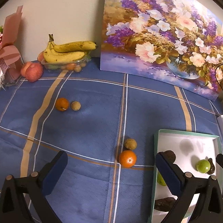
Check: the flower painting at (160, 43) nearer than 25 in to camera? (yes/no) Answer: Yes
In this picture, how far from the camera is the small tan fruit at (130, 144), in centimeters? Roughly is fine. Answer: Close to 21 cm.
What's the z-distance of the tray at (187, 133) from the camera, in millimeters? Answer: Roughly 224 mm.
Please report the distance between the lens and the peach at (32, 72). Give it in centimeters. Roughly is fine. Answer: Its depth is about 29 cm.
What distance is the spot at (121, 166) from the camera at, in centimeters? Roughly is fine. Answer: The spot at (121, 166) sits about 20 cm away.
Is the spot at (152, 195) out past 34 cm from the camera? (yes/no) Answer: No
